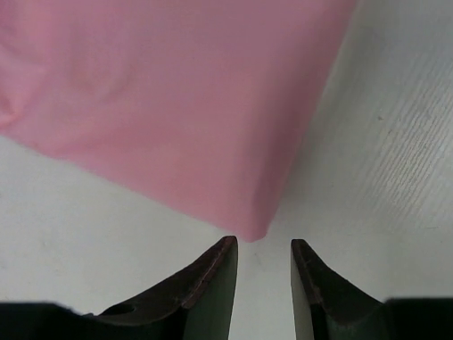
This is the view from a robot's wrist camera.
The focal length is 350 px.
The arm's lateral step to align the jaws with the pink cloth at <177, 92> is 4 cm left.
The remaining forward travel before the fingers are even with the pink cloth at <177, 92> is 7 cm.
